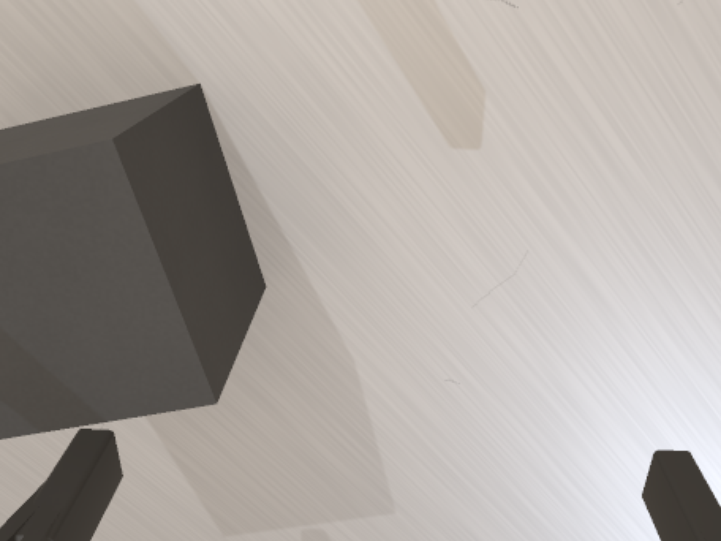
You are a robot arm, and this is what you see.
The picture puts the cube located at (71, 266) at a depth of 96 millimetres.
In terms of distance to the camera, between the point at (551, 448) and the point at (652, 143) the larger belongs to the point at (551, 448).
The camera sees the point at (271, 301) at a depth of 144 millimetres.
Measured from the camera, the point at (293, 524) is 169 millimetres away.
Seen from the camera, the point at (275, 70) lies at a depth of 124 millimetres.
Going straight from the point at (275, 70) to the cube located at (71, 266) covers 51 millimetres.
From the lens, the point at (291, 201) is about 134 millimetres away.
